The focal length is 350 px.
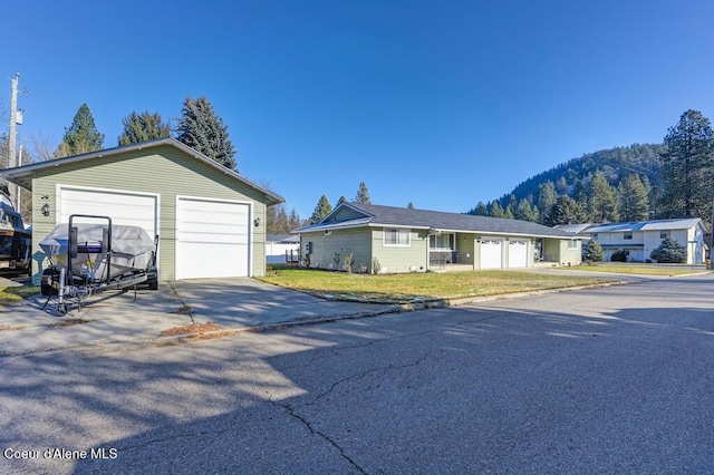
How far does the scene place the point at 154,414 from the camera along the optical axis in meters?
3.06

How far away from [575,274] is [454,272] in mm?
6747

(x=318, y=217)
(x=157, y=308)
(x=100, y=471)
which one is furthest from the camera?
(x=318, y=217)

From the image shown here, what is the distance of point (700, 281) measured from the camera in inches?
667

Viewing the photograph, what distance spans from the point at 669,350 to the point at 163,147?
48.8ft

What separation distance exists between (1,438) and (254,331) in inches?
137

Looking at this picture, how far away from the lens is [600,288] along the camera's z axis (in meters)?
13.6

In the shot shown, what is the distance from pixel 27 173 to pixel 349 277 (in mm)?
11716

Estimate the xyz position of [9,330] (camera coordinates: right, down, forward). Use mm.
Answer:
(-5662, 1518, 5715)

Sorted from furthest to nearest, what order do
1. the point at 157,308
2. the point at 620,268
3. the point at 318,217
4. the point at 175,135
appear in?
the point at 318,217 → the point at 175,135 → the point at 620,268 → the point at 157,308

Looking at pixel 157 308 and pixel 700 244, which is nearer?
pixel 157 308

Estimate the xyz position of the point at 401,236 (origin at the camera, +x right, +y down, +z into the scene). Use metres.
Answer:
(2.43, -0.03, 19.33)

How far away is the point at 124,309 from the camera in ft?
24.0

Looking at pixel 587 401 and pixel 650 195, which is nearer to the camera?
pixel 587 401

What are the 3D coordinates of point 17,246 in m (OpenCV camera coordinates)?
(-14.38, 0.40, 14.85)

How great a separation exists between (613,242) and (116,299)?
5111cm

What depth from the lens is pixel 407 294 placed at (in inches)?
387

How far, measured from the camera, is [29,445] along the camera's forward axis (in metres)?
2.61

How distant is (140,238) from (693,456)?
10004 mm

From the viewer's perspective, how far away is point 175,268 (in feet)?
42.1

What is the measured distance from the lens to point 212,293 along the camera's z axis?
9.62 m

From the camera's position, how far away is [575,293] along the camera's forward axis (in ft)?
37.6

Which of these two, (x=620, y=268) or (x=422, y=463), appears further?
(x=620, y=268)
